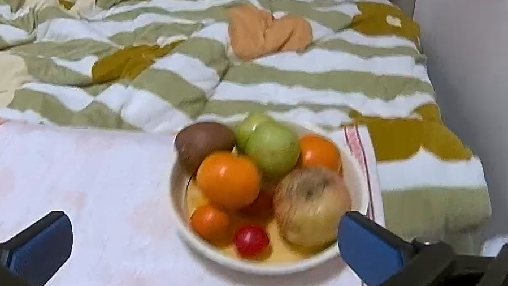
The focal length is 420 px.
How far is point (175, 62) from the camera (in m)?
0.870
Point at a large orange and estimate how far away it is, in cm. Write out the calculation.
Position in the image: (229, 179)
Edge pixels: (196, 171), (259, 192)
Apparent span = √((259 - 196)² + (192 - 171)²) = 66 px
Real span ≈ 5.9 cm
Distance from the camera = focal length × real span / apparent span = 420 × 5.9 / 66 = 37.5 cm
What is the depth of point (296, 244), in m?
0.359
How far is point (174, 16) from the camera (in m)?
1.111
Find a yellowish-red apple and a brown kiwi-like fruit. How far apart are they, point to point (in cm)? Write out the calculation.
Yellowish-red apple: pixel (311, 208), depth ≈ 34.3 cm
Brown kiwi-like fruit: pixel (203, 143), depth ≈ 40.7 cm
Offset across the image ≈ 10.4 cm
Depth offset = 40.7 - 34.3 = 6.4 cm
Total distance = √(offset across the image² + depth offset²) = √(10.4² + 6.4²) = 12.2 cm
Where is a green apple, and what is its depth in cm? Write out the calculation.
Position in the image: (273, 148)
Edge pixels: (254, 128), (293, 167)
Apparent span = √((293 - 254)² + (167 - 128)²) = 55 px
Real span ≈ 5.1 cm
Distance from the camera = focal length × real span / apparent span = 420 × 5.1 / 55 = 38.9 cm
